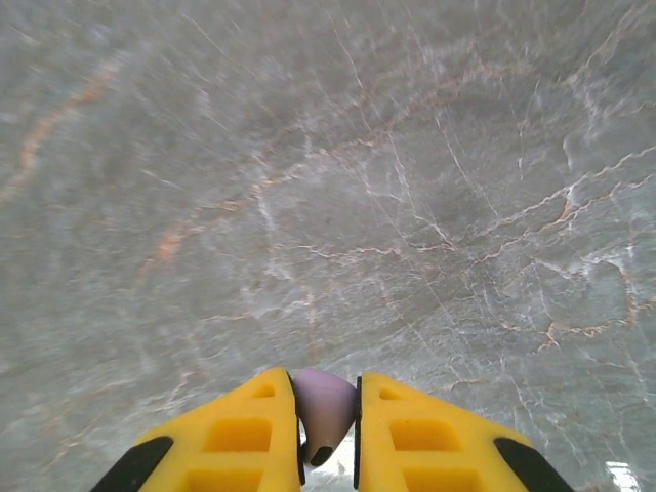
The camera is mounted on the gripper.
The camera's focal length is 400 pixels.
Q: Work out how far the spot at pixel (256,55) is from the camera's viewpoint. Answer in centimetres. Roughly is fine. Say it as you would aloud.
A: Twenty centimetres
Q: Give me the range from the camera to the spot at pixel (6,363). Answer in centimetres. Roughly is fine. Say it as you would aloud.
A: Twenty-six centimetres
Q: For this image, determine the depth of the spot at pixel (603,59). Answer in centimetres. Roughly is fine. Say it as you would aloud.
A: Sixteen centimetres
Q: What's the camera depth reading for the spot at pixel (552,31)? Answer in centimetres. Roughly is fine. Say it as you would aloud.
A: Sixteen centimetres
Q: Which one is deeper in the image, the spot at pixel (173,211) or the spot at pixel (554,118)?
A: The spot at pixel (173,211)
